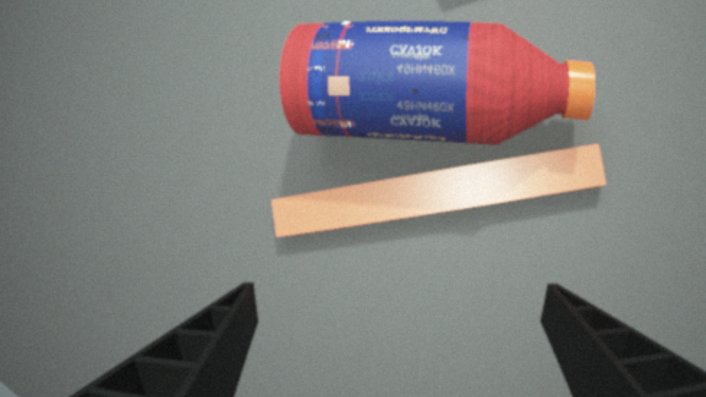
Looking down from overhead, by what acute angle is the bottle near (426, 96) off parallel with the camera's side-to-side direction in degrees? about 5 degrees
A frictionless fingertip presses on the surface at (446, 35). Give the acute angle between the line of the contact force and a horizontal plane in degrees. about 61 degrees
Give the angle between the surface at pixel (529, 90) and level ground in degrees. about 37 degrees
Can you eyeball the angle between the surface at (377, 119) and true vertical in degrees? about 35 degrees
